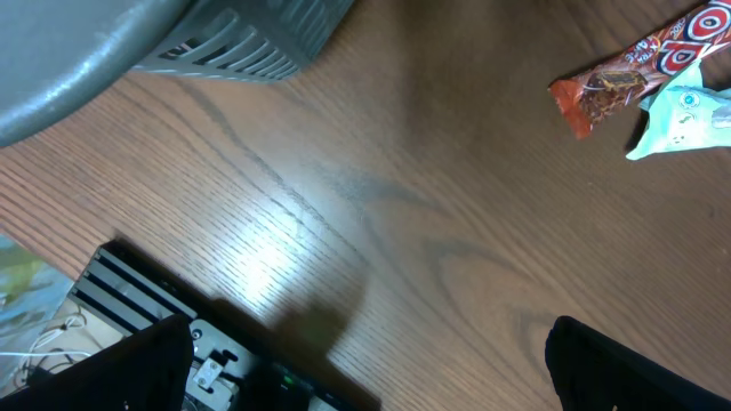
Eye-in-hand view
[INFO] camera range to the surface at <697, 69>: 28.8 centimetres
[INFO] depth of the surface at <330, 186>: 33.1 centimetres
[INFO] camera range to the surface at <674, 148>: 29.5 centimetres
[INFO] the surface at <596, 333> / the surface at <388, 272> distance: 26.8 centimetres
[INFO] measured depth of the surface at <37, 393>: 5.8 centimetres
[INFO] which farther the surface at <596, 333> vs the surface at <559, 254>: the surface at <559, 254>
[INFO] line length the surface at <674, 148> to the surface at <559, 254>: 12.3 centimetres
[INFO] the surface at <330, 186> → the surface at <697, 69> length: 30.9 centimetres
